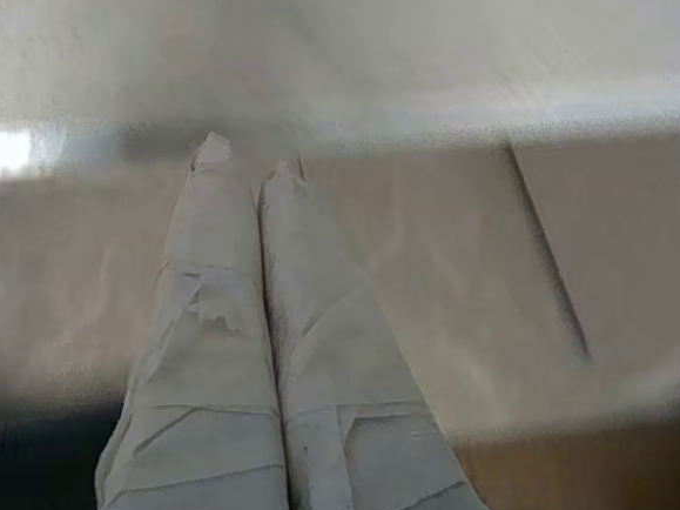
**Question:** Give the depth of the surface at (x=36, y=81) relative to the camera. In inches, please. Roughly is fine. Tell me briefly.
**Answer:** The camera is separated from the surface at (x=36, y=81) by 16 inches.

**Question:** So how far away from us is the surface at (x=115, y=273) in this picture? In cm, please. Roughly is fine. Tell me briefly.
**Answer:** The surface at (x=115, y=273) has a depth from the camera of 122 centimeters.

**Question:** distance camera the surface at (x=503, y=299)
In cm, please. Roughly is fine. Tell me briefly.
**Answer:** From where the picture was taken, the surface at (x=503, y=299) is about 138 centimeters away.

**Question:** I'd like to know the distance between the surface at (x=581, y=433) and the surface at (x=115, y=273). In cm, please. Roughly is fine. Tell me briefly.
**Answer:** distance from the surface at (x=581, y=433) to the surface at (x=115, y=273) is roughly 81 centimeters

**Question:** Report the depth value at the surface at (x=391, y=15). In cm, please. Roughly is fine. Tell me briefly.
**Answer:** The depth of the surface at (x=391, y=15) is 47 centimeters.

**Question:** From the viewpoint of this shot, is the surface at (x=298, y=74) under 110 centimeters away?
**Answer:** Yes

